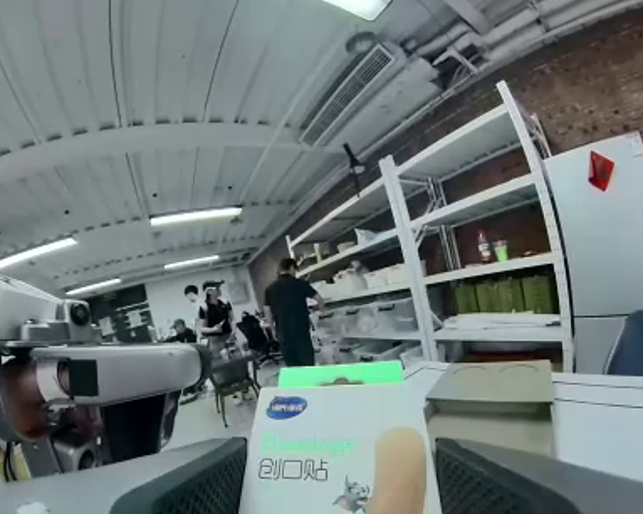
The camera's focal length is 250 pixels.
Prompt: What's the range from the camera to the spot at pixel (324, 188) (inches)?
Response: Approx. 148.4 in.

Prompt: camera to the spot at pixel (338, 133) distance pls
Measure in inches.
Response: Approx. 97.7 in.

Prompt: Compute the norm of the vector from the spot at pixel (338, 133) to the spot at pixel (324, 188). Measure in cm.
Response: Approx. 131.2 cm.

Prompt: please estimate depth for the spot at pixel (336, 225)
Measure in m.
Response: Approx. 3.082 m.

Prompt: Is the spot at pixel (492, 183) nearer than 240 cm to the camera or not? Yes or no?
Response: Yes.

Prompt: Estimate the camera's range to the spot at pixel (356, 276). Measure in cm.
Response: Approx. 257.1 cm.

